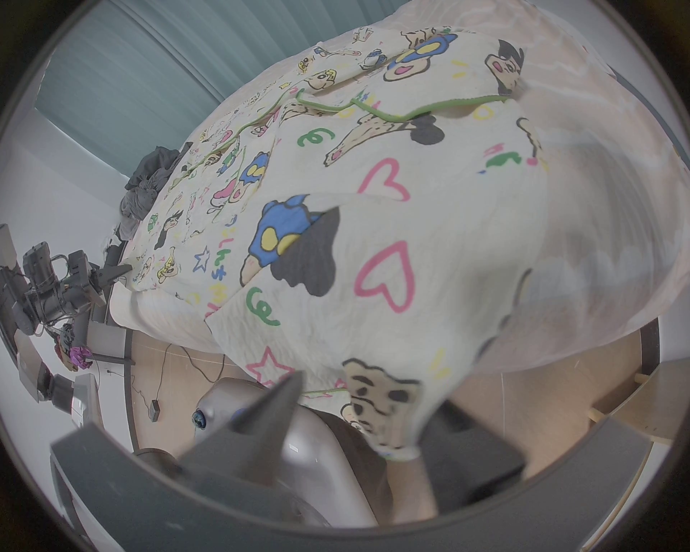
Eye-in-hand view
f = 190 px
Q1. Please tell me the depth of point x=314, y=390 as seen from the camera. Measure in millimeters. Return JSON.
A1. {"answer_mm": 101}

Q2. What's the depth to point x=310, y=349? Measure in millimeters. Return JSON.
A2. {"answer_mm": 82}

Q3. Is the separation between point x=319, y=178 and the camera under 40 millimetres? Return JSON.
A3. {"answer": false}

